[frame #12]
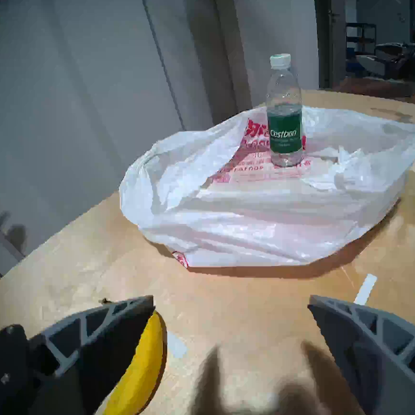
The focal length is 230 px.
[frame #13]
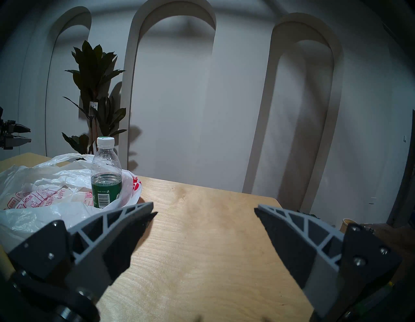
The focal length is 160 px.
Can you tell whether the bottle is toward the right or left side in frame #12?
right
